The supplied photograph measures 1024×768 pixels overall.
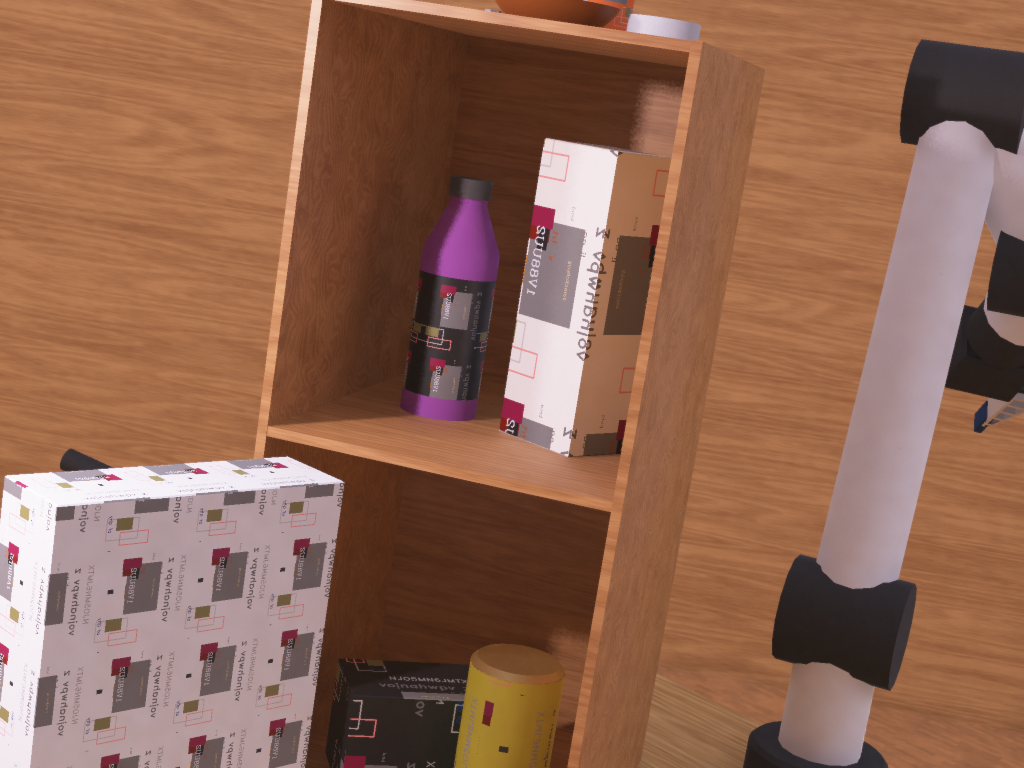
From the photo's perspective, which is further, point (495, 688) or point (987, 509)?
point (987, 509)

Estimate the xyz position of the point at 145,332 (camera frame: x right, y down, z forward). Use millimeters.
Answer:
(-867, -122, 3748)

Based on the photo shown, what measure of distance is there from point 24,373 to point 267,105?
880 millimetres

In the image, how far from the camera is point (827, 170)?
351.8 centimetres

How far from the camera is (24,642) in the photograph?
2.677 ft

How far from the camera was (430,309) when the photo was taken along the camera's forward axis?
1.092m

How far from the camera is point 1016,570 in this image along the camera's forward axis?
3.621m

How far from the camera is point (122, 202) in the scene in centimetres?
370.2

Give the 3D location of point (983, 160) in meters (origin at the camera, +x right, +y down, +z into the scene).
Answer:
(0.371, -0.176, 1.246)

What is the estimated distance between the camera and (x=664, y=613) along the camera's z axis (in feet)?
4.078

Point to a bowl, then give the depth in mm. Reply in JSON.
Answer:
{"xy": [561, 11], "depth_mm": 1042}

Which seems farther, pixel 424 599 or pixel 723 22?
pixel 723 22

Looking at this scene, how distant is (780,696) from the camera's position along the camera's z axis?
367.3cm

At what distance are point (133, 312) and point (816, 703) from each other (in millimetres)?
2783

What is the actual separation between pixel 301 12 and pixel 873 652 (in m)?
2.706

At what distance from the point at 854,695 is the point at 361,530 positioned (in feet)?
1.324

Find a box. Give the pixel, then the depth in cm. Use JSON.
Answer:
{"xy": [395, 714], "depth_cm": 111.8}

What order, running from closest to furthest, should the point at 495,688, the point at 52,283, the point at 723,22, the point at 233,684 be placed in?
1. the point at 233,684
2. the point at 495,688
3. the point at 723,22
4. the point at 52,283

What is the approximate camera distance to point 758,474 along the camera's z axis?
364.8cm
